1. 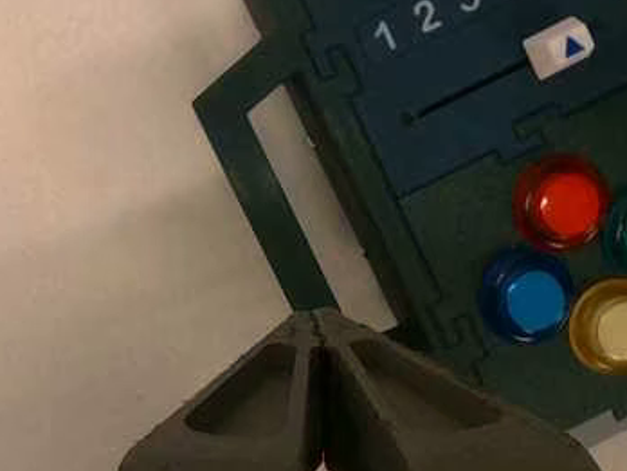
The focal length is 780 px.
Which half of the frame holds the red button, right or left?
right

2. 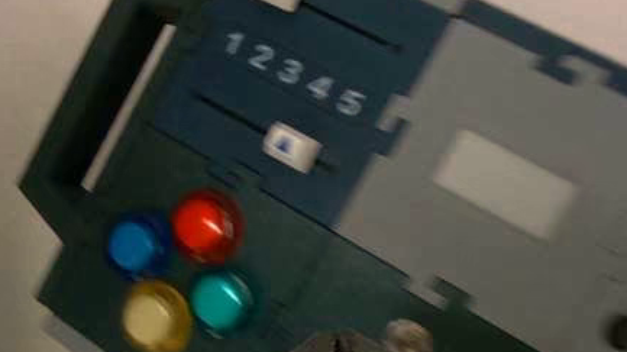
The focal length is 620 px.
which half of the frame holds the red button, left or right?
left

